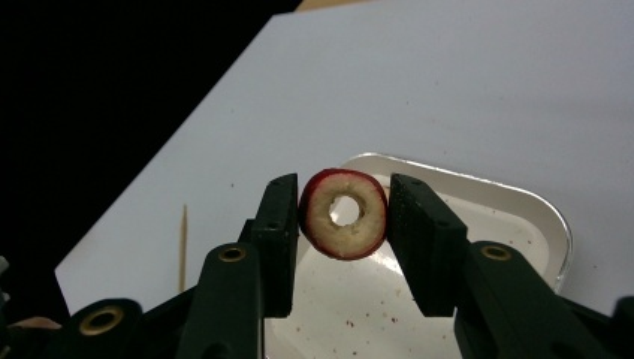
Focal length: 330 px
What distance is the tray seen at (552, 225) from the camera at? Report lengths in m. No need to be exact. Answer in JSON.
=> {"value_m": 0.16}
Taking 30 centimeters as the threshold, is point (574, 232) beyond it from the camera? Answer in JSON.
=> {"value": false}
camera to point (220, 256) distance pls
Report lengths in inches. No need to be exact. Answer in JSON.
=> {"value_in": 3}
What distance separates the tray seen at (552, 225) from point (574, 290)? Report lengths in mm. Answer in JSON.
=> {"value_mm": 31}
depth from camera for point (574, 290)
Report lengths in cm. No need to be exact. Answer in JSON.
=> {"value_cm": 15}
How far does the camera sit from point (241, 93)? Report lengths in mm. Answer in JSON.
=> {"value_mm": 452}
